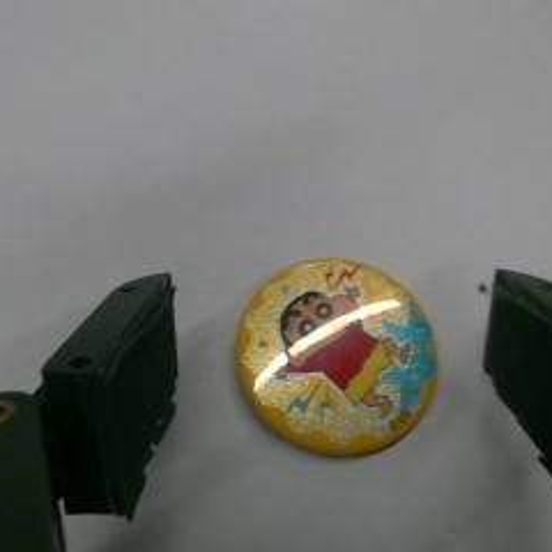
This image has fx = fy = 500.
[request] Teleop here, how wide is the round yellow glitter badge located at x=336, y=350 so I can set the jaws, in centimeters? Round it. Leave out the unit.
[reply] 4
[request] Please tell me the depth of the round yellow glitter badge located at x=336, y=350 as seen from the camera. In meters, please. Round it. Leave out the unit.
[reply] 0.11
